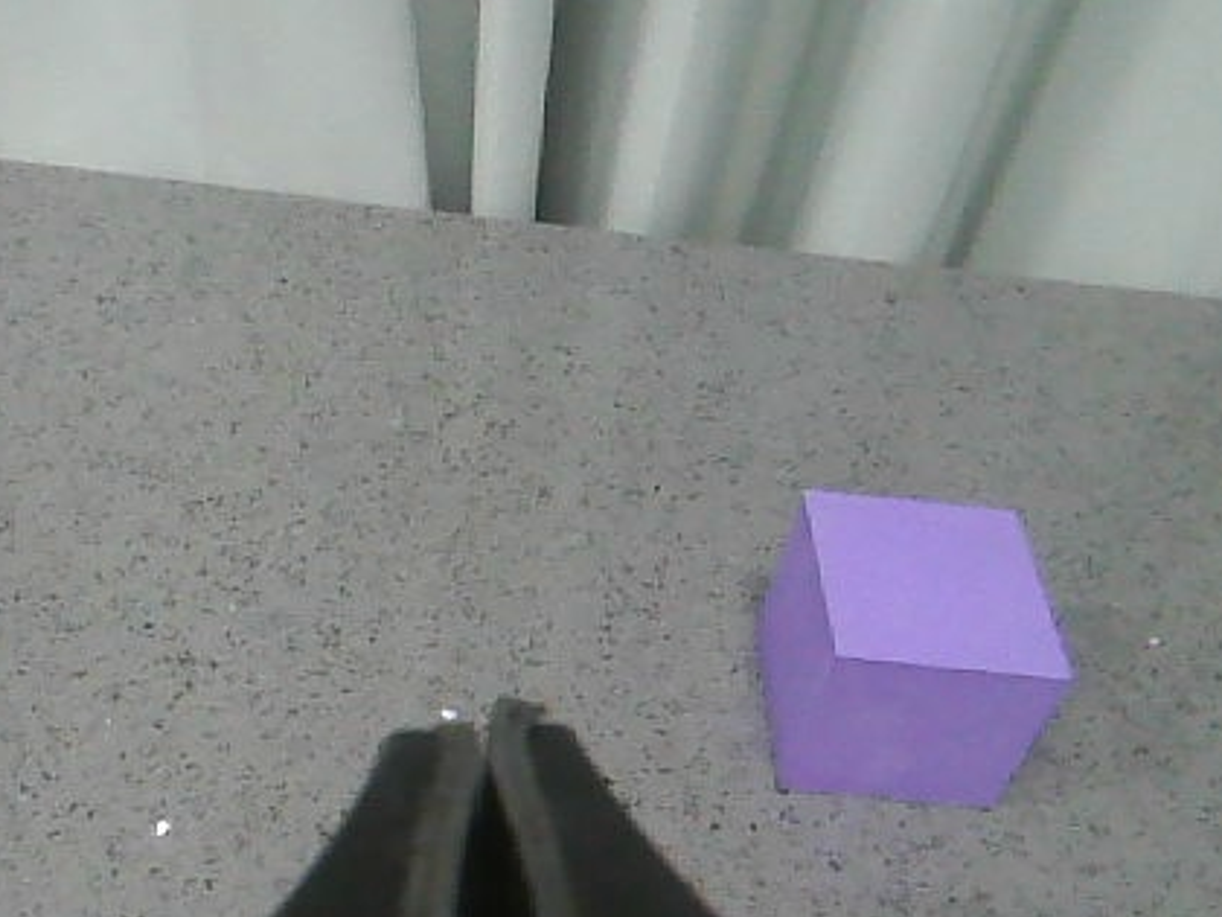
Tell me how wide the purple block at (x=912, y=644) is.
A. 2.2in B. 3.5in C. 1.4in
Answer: B. 3.5in
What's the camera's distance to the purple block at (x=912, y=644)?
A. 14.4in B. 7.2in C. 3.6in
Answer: A. 14.4in
